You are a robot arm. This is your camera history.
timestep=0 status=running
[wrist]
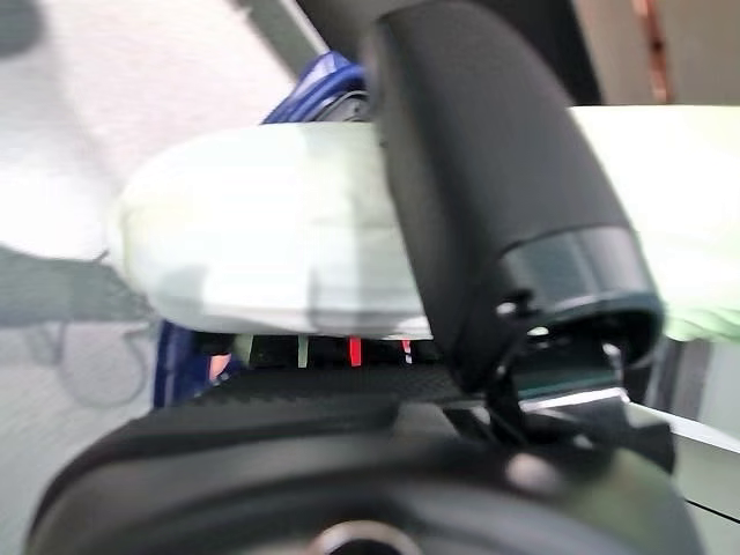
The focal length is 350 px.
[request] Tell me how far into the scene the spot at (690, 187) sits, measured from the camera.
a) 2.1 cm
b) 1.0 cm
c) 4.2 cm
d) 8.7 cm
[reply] d
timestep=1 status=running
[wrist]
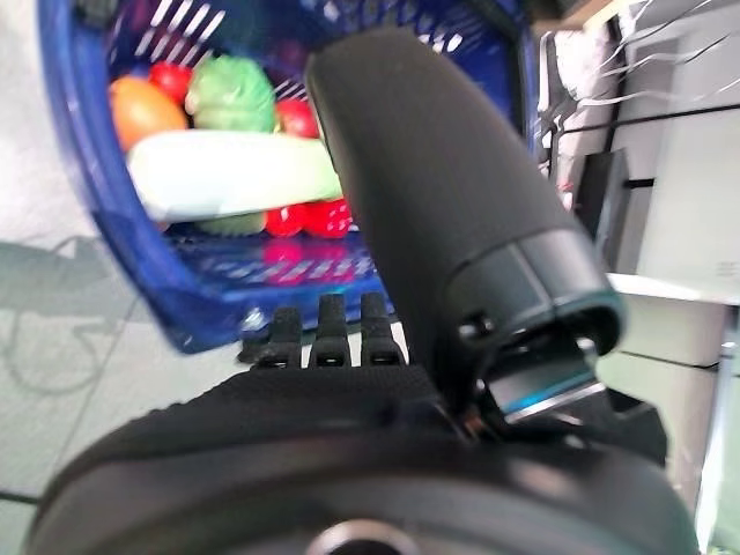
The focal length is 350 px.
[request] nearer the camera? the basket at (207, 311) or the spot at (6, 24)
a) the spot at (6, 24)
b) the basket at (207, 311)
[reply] b
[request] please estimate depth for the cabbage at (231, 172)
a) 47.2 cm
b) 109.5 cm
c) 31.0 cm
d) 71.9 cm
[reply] c
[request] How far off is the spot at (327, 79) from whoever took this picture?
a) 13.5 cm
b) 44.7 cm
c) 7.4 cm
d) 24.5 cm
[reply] c
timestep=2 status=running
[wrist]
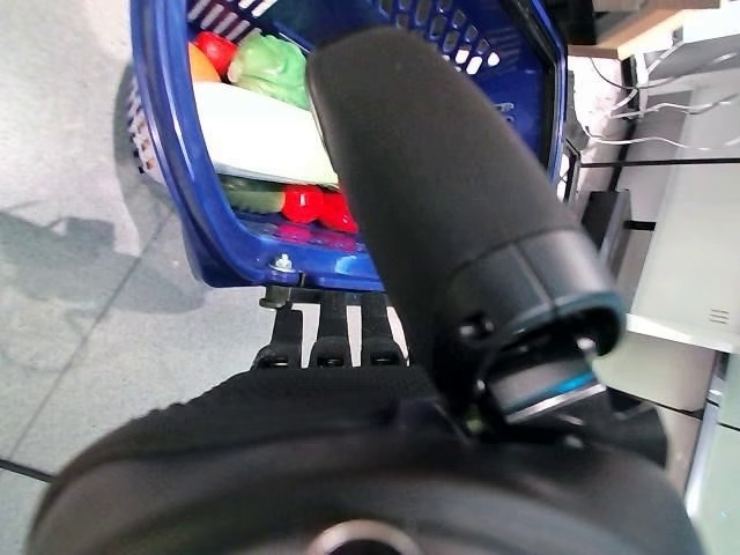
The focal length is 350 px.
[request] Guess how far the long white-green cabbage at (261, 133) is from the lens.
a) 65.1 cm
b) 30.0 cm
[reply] b
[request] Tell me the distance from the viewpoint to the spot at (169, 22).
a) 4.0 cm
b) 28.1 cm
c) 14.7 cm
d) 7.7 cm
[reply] c
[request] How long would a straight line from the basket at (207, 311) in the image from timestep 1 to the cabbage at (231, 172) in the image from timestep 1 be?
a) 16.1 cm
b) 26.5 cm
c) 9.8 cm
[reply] a
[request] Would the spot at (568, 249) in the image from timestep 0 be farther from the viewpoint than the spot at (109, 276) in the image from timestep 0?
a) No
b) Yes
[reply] a
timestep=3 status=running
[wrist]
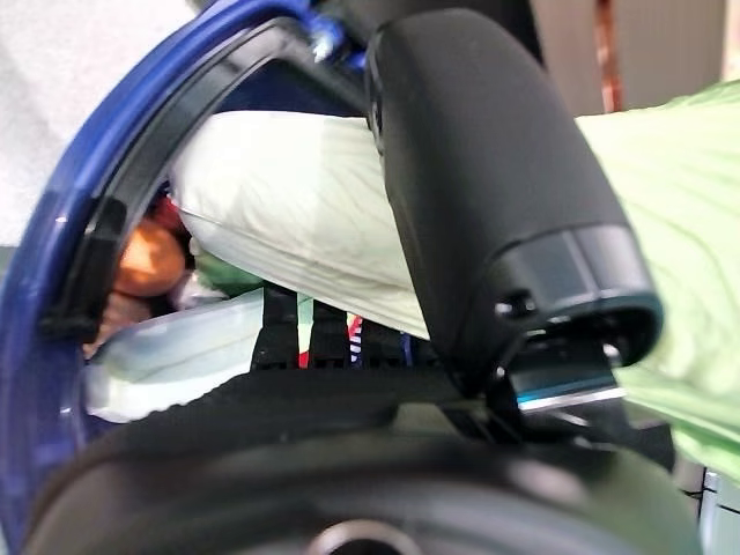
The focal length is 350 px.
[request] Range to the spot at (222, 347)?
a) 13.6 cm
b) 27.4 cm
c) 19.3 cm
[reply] b
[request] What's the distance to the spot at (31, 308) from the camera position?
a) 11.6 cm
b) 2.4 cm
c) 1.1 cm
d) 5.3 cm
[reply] a
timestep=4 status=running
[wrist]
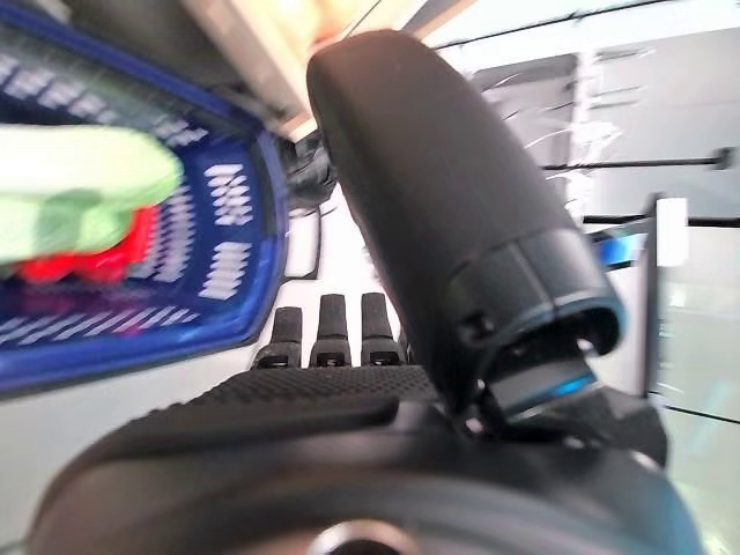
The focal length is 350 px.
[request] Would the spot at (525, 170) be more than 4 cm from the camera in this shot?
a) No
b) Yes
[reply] b
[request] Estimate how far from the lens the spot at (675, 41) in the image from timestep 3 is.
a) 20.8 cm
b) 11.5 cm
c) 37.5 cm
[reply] a
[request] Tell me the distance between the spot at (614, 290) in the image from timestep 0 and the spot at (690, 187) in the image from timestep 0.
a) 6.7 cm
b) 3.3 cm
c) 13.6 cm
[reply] a
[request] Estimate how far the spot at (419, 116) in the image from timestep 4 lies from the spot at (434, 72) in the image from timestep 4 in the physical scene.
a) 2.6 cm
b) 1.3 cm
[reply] b
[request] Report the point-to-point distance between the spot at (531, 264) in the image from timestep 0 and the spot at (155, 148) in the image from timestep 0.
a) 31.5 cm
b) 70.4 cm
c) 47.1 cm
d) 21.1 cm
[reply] c
